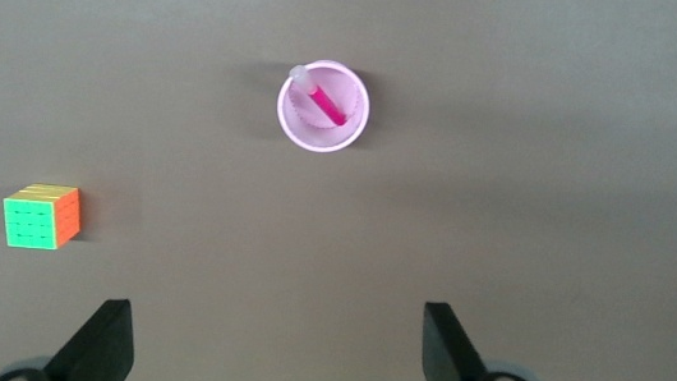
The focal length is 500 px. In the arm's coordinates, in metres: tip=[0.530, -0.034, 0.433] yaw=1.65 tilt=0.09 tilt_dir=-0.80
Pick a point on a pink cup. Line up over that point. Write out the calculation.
Pink cup: at (328, 139)
Spot straight below the gripper: (326, 143)
Error right in the image ≈ 0.005 m
Error up in the image ≈ 0.013 m
Image right, in the arm's axes = (cos(yaw), sin(yaw)) = (cos(1.65), sin(1.65)) = (-0.079, 0.997)
Image up, in the arm's axes = (-sin(yaw), cos(yaw)) = (-0.997, -0.079)
Move = error right × image right + error up × image up = 0.005 × (-0.079, 0.997) + 0.013 × (-0.997, -0.079) = (-0.013, 0.004) m
Target = tip + move = (0.530, -0.034) + (-0.013, 0.004) = (0.517, -0.030) m
Distance to move = √((-0.013)² + 0.004²) = 0.014 m
Lined up before the move (within 0.02 m)? 0.014 < 0.02, so yes
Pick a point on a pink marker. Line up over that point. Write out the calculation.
Pink marker: at (300, 76)
Spot straight below the gripper: (326, 143)
Error right in the image ≈ -0.019 m
Error up in the image ≈ 0.082 m
Image right, in the arm's axes = (cos(yaw), sin(yaw)) = (cos(1.65), sin(1.65)) = (-0.079, 0.997)
Image up, in the arm's axes = (-sin(yaw), cos(yaw)) = (-0.997, -0.079)
Move = error right × image right + error up × image up = -0.019 × (-0.079, 0.997) + 0.082 × (-0.997, -0.079) = (-0.080, -0.025) m
Target = tip + move = (0.530, -0.034) + (-0.080, -0.025) = (0.450, -0.059) m
Distance to move = √((-0.080)² + (-0.025)²) = 0.084 m
Lined up before the move (within 0.02 m)? 0.084 ≥ 0.02, so no
